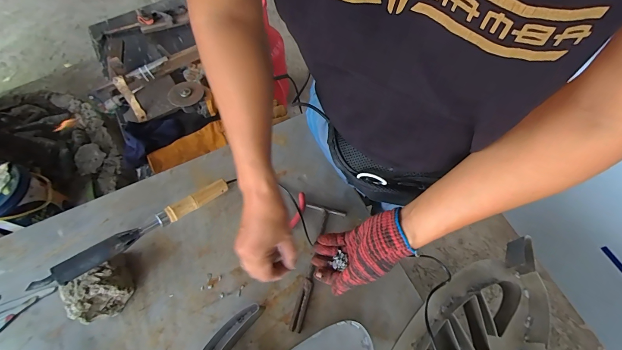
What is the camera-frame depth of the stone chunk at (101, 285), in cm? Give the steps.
Opposite edges: (65, 312), (132, 277)
Physical size across the view ≈ 12.6 cm
Apparent size = √((132 - 65)² + (312 - 277)²) = 76 px
Focal length ≈ 300 px
Depth = focal length × physical size / apparent size = 300 × 12.6 / 76 = 49.7 cm
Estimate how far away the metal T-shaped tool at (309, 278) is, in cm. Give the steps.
Opposite edges: (337, 209), (290, 330)
Physical size across the view ≈ 23.3 cm
Apparent size = √((337 - 290)² + (330 - 209)²) = 130 px
Depth = focal length × physical size / apparent size = 300 × 23.3 / 130 = 53.8 cm
